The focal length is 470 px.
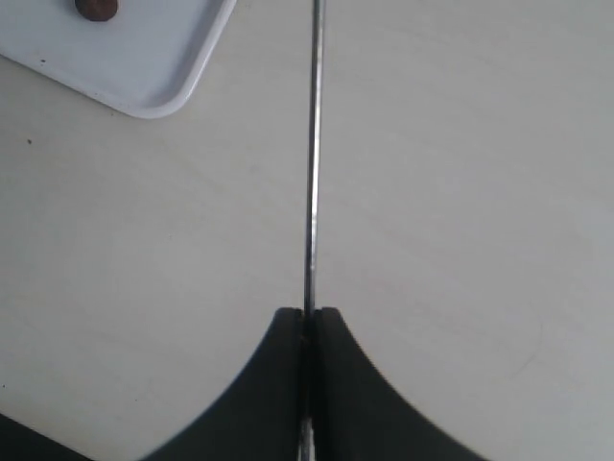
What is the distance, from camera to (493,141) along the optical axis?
28.1 cm

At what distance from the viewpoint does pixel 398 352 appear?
28.2cm

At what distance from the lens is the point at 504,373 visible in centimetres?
27.6

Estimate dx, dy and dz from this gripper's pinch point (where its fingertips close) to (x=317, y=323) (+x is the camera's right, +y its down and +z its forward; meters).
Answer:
(0.003, -0.007, -0.014)

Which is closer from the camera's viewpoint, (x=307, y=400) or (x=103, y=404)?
(x=307, y=400)

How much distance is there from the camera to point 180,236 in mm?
297

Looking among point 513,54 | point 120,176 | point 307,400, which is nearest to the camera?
point 307,400

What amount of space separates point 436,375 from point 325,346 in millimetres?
210

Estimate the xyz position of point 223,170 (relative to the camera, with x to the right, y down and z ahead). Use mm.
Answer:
(-52, -27, 296)

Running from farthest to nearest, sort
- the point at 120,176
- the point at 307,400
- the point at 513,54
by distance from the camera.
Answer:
the point at 120,176 → the point at 513,54 → the point at 307,400

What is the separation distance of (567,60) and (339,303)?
196 millimetres

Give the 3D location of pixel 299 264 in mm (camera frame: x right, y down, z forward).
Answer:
(-4, 32, 290)

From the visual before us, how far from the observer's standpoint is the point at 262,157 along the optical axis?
29.4 centimetres

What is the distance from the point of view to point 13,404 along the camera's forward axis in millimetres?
304

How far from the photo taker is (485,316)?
0.913 feet

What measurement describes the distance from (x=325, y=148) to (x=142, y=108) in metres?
0.119

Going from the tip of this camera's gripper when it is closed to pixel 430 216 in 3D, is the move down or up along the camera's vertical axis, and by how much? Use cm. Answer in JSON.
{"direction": "up", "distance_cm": 3.0}

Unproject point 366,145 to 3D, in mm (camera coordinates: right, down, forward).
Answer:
(37, -41, 288)

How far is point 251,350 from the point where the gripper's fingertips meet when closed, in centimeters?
18.1

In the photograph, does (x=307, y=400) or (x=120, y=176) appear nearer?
(x=307, y=400)

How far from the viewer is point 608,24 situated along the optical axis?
10.92 inches

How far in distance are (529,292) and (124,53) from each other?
11.31 inches

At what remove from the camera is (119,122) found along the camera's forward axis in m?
0.304

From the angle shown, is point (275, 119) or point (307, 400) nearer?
point (307, 400)

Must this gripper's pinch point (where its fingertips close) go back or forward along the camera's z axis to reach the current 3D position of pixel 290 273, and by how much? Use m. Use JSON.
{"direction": "forward", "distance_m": 0.170}

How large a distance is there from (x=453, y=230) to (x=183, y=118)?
0.180m

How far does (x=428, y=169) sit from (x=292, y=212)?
3.39 inches
